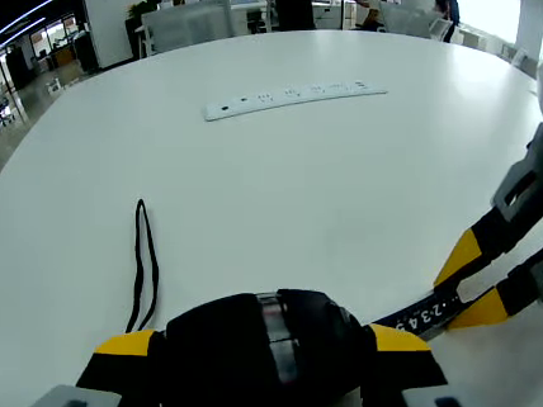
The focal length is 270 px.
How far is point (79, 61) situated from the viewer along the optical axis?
3.744m

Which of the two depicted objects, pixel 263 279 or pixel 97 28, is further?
pixel 97 28

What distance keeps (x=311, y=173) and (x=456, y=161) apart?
0.182m

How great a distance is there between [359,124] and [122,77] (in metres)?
0.614

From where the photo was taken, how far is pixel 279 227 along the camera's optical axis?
206mm

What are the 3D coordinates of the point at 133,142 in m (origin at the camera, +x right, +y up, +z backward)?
(-0.181, 0.081, -0.315)

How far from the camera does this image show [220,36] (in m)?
1.236

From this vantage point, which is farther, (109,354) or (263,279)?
(263,279)

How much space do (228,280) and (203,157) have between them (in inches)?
5.85

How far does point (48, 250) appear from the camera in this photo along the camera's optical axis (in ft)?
0.641

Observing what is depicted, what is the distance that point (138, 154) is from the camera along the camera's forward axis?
29.3 centimetres

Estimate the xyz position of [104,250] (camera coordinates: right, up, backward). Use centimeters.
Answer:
(-14.3, -3.9, -19.6)

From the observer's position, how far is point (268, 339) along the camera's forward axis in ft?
0.246

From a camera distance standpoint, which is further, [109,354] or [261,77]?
[261,77]

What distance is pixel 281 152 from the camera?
0.901ft

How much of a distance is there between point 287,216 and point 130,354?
15.8 cm

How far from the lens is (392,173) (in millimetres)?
246

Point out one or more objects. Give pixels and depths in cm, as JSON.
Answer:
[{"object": "black tape measure", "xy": [265, 374], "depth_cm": 7.1}]
